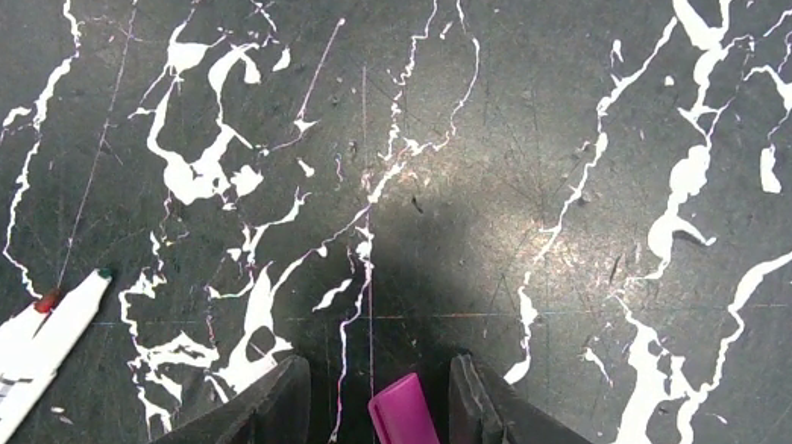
For the fingers to line up with the purple cap at pixel (401, 415), the hand should shift 0.6 cm to the right.
